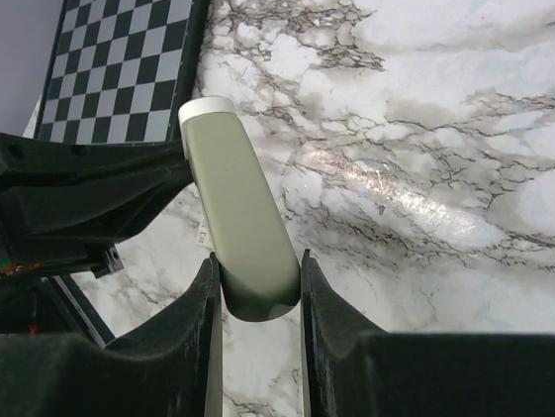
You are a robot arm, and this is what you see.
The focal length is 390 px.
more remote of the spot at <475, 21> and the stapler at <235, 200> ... The spot at <475, 21>
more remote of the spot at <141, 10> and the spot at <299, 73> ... The spot at <141, 10>
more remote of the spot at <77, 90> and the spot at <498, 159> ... The spot at <77, 90>
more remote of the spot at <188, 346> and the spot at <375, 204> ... The spot at <375, 204>
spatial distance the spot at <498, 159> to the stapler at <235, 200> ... 8.0 in
